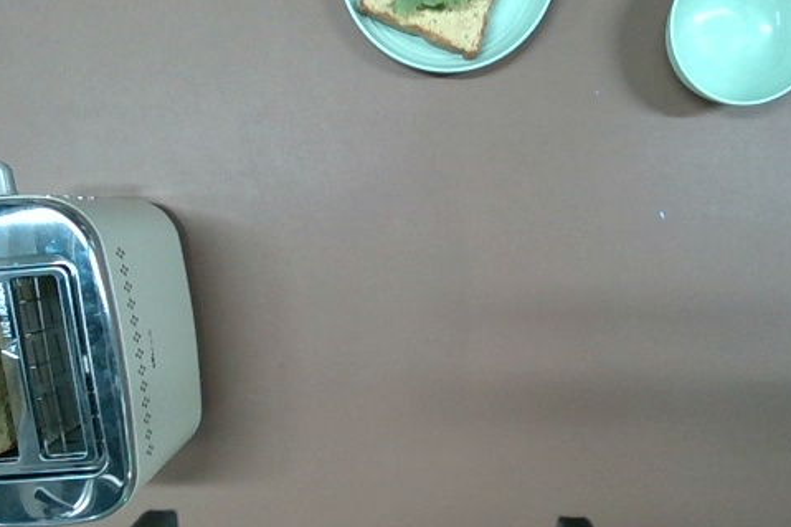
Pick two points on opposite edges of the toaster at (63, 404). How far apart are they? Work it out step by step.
Actual size ≈ 24.8 cm
Endpoints: (31, 195), (81, 520)
Apparent size = √((81 − 31)² + (520 − 195)²) = 329 px
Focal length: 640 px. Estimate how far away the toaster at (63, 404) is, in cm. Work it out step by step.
Distance from the camera = focal length × actual size ÷ apparent size = 640 × 24.8 ÷ 329 = 48.2 cm
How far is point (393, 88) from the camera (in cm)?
60.2
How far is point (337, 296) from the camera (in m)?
0.633
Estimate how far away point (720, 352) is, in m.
0.636
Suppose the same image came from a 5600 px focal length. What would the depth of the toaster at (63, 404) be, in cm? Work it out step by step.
Distance from the camera = focal length × actual size ÷ apparent size = 5600 × 24.8 ÷ 329 = 422.1 cm
